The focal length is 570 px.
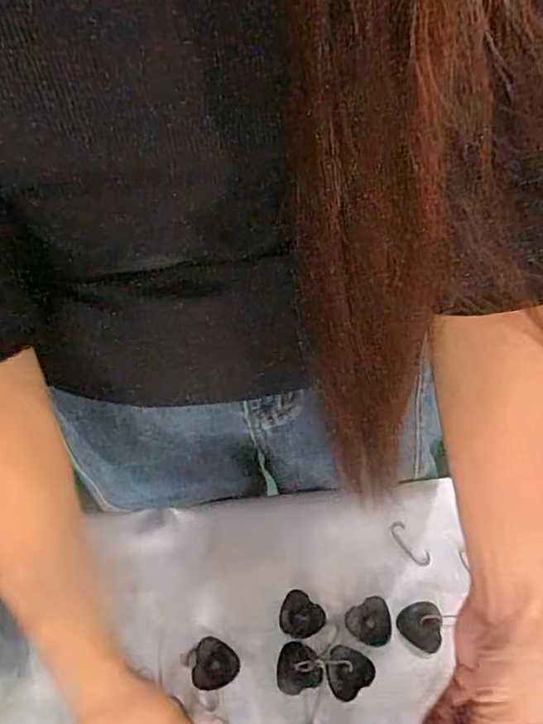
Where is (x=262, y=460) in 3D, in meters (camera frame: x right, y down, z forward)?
(-0.007, 0.080, 0.463)

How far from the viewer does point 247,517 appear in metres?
0.498

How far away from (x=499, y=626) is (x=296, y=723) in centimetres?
17.9

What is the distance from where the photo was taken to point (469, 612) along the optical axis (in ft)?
1.165

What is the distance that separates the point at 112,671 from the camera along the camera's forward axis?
0.316 meters

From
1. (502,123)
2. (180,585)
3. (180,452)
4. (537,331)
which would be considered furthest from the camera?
(180,585)

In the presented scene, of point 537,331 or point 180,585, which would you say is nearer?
point 537,331

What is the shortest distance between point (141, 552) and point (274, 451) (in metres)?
0.154

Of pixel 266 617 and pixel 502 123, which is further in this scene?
pixel 266 617

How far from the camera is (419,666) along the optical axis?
0.436m

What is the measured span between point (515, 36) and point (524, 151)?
47 mm

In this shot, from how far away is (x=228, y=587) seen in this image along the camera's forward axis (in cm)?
47.0

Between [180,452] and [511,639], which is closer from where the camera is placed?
[511,639]

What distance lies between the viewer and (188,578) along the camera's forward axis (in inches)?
18.84

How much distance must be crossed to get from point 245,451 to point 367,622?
167 millimetres

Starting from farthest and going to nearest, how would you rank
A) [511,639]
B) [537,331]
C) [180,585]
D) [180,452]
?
[180,585]
[180,452]
[511,639]
[537,331]

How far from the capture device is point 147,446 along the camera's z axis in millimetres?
407

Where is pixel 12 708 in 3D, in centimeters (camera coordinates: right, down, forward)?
(-19.2, 25.7, 42.4)

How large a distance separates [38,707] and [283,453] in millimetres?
261

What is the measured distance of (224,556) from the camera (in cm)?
48.4

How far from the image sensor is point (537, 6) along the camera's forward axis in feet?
0.757

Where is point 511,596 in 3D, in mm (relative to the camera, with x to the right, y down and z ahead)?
(136, 133, 324)

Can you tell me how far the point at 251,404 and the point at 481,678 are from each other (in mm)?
211
